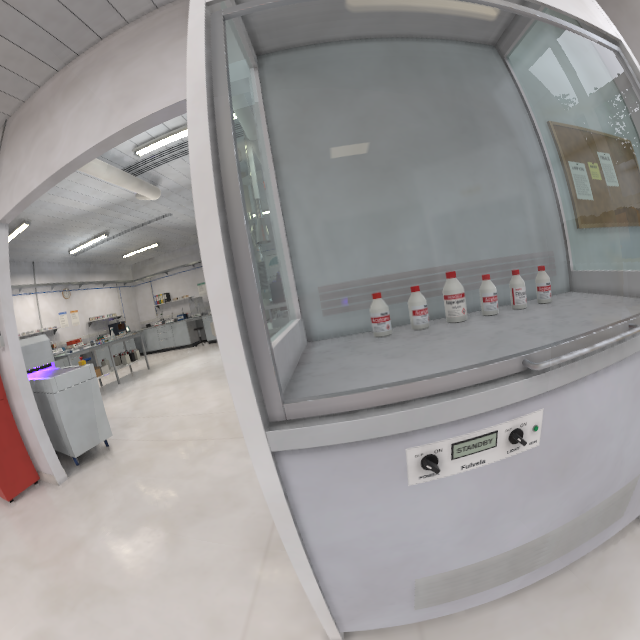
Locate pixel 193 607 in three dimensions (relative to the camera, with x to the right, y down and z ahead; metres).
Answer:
(-0.506, 1.149, 0.696)

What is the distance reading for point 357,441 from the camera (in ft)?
1.467

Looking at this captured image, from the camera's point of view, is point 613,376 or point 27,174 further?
point 27,174

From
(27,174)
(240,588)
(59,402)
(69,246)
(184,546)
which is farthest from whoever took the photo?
(69,246)

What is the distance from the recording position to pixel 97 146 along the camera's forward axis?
3.769ft

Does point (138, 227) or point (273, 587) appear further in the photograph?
point (138, 227)

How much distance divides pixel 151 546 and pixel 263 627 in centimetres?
79.3

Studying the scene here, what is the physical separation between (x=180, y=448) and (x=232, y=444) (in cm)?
49.7

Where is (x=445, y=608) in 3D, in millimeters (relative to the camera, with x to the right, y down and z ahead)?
(372, 855, 515)

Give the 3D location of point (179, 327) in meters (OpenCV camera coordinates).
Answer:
(-4.438, 0.237, 8.600)

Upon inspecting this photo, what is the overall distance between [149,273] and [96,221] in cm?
504.3

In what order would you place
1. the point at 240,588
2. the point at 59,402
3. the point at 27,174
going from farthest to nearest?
1. the point at 59,402
2. the point at 27,174
3. the point at 240,588

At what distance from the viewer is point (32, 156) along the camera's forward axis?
1143mm

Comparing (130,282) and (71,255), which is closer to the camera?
(71,255)

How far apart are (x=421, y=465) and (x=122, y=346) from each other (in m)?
9.202

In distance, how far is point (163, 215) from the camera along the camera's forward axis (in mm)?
5453

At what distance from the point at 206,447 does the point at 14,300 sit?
6.609m

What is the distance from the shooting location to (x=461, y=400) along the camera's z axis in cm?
41.9

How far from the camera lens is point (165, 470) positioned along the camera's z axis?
1.823 metres

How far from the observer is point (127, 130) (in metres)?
1.142

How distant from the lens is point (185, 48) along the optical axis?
1.028m

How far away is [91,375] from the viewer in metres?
2.069

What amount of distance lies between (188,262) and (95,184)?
6016 millimetres
